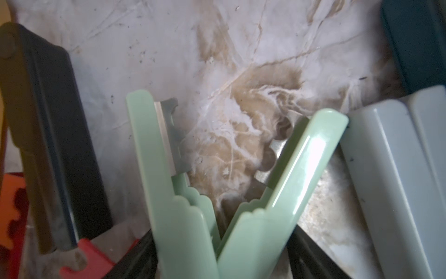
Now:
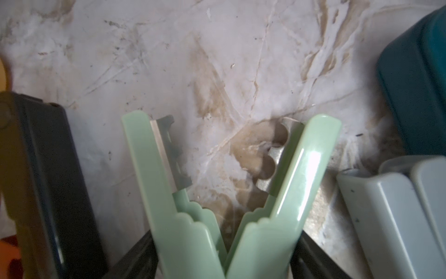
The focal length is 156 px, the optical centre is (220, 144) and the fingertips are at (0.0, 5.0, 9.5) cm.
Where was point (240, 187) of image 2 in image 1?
[239, 130]
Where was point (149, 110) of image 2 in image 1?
[152, 54]
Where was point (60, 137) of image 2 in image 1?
[64, 77]
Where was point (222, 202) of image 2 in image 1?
[221, 144]
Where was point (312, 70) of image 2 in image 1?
[319, 12]
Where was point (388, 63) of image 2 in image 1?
[392, 5]
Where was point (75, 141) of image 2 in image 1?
[78, 84]
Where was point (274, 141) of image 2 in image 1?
[275, 85]
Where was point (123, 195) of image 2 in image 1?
[123, 138]
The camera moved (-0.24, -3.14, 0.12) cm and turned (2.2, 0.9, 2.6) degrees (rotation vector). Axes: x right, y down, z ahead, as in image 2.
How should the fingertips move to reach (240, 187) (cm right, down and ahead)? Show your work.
Match in image 1: (239, 130)
Lens distortion: small
With the camera's turn undone = (239, 130) rotated by (-2.2, -0.9, -2.6) degrees = (236, 135)
Disparity in y = 135 - 187 = -52 px
Pixels from centre = 135 - 144 = -9 px
Depth = (focal length · move down - pixels from centre · move ahead) / disparity = (156 · (-3.14) - (-9) · 0.12) / (-52) = (-489.84 - (-1.08)) / (-52) = -488.76 / (-52) = 9.4 cm
Right of the camera ≈ 1.2 cm
Down from the camera ≈ 2.4 cm
From the fingertips = (right, down, depth) - fingertips = (1.2, 2.4, 9.4) - (0.0, 5.0, 9.5) = (1.2, -2.6, -0.1) cm
Between the fingers? no
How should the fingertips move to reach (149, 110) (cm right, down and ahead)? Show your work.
Match in image 1: (152, 54)
Lens distortion: small, but non-square pixels can throw off triangulation
Depth ≈ 11.3 cm
Right of the camera ≈ -5.1 cm
Down from the camera ≈ -2.3 cm
From the fingertips = (right, down, depth) - fingertips = (-5.1, -2.3, 11.3) - (0.0, 5.0, 9.5) = (-5.1, -7.3, 1.8) cm
Between the fingers? no
